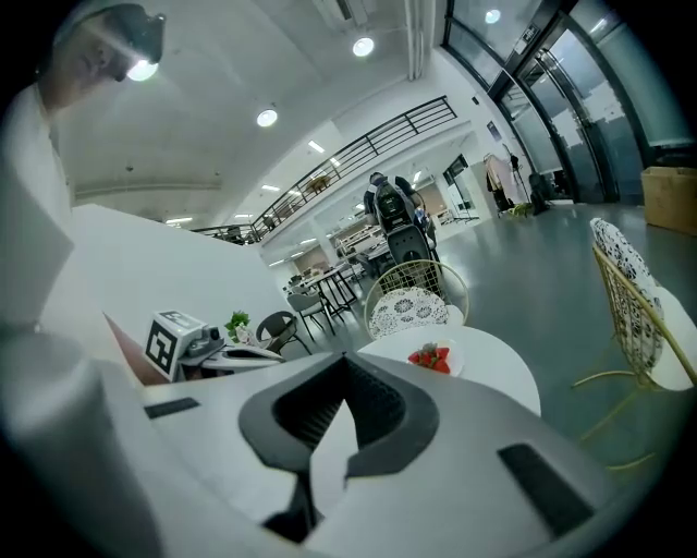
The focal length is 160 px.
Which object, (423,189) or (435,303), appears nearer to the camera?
(435,303)

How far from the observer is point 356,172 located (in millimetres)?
4051

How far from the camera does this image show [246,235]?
549.9 cm

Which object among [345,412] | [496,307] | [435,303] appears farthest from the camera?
[496,307]

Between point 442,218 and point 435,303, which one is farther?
point 442,218

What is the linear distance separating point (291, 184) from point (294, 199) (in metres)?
0.62

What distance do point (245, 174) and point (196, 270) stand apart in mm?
3895

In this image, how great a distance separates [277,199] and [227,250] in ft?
9.61

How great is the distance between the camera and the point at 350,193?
4339 mm

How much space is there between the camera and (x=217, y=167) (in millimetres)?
3671

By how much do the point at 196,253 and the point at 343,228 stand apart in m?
3.87

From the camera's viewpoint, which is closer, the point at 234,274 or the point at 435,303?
the point at 435,303

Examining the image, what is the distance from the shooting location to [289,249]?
553.0 cm

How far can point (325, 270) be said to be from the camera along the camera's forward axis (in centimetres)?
306.3

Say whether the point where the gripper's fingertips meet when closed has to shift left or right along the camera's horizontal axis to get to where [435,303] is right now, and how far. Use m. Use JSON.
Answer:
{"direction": "right", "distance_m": 0.466}

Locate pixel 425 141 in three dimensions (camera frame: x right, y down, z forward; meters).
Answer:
(2.016, -3.465, 3.337)

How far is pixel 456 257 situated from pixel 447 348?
2934mm

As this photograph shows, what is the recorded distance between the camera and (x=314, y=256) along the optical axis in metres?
5.40

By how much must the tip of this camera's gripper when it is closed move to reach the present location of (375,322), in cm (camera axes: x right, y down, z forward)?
(16.1, 21.1, 78.2)

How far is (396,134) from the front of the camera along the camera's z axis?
359.0 centimetres

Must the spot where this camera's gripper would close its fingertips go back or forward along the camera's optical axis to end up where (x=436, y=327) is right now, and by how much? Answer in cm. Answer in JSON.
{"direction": "forward", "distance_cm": 32.1}

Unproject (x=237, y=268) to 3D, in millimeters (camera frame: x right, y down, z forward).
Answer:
(-2245, -123, 3012)

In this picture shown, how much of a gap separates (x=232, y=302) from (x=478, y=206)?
6.21m

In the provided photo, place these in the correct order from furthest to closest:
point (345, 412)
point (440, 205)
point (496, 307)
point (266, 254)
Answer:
point (266, 254), point (440, 205), point (496, 307), point (345, 412)

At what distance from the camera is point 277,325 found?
2081 mm

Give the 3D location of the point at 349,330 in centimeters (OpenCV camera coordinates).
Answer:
(2.2, 80.4, 228.2)

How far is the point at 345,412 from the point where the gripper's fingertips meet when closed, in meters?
0.33
